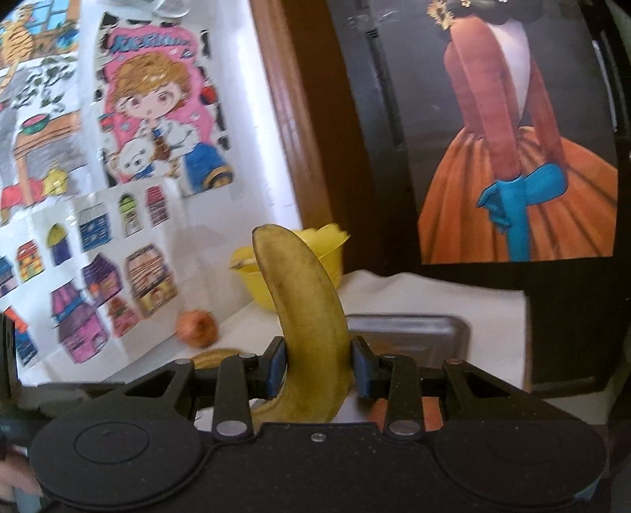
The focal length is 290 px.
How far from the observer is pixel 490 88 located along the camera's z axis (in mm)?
501

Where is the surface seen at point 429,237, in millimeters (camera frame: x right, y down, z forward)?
(289, -93, 731)

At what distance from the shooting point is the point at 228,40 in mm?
477

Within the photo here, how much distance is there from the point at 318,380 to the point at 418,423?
66 millimetres

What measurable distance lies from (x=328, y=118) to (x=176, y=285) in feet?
1.450

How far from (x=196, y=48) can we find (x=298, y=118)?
26.9 centimetres

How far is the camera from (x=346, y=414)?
0.904 ft

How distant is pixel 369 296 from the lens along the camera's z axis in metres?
0.494

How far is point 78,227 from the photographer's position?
0.309 metres

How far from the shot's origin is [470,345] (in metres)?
0.320

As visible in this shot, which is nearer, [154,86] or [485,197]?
[154,86]

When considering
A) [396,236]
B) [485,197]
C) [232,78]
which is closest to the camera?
[232,78]

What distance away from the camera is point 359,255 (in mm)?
675

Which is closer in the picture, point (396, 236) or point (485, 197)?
point (485, 197)

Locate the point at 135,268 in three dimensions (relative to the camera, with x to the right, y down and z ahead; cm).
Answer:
(-28.2, -0.8, 39.3)

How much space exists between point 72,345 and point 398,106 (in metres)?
0.805

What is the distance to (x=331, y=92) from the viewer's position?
22.44 inches

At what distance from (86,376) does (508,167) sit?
0.923 m

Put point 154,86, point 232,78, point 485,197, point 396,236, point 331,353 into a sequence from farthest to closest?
point 396,236
point 485,197
point 232,78
point 154,86
point 331,353

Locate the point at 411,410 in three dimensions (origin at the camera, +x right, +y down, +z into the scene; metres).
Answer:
(0.022, 0.033, 0.063)

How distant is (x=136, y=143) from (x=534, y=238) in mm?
882

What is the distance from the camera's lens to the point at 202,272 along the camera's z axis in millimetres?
500

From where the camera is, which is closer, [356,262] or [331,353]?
[331,353]
